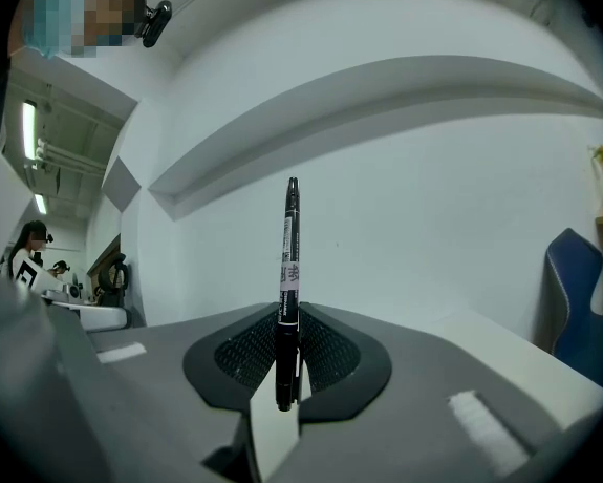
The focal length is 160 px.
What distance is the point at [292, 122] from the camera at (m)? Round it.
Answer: 0.47 m
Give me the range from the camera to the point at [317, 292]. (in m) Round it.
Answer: 0.46 m
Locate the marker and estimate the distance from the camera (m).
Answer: [288, 269], 0.11 m
